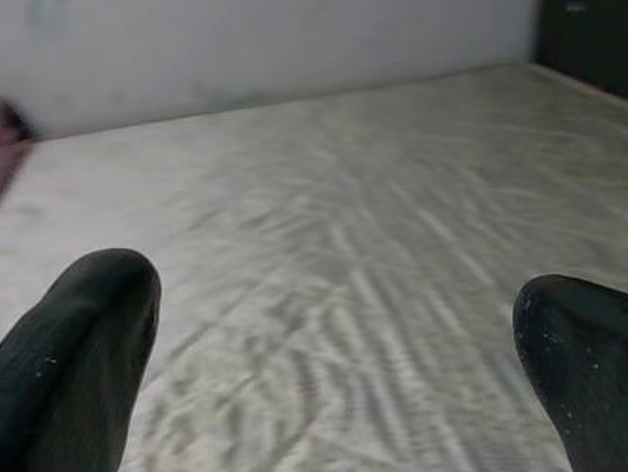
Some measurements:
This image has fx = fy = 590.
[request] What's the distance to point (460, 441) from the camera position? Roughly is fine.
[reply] 53 cm
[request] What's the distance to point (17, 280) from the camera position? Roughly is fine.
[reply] 81 cm
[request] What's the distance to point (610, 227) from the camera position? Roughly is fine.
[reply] 82 cm
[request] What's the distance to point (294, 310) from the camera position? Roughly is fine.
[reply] 71 cm
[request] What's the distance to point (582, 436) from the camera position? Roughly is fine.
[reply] 8 cm
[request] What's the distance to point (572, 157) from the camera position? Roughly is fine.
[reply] 102 cm
